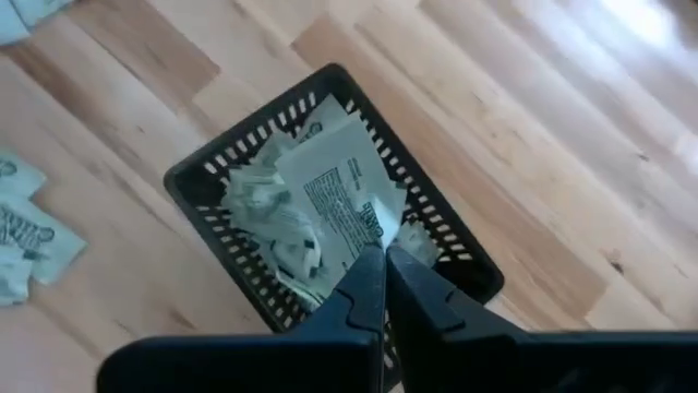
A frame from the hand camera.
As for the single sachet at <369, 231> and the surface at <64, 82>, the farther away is the surface at <64, 82>.
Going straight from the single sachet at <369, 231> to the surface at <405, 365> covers 11.3 centimeters.
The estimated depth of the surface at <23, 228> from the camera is 20.7 centimeters.
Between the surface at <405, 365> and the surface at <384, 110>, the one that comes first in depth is the surface at <405, 365>.
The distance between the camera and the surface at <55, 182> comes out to 21.7 centimeters.
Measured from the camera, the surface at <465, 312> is 6.6 centimeters away.
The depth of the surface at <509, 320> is 24.6 centimeters.
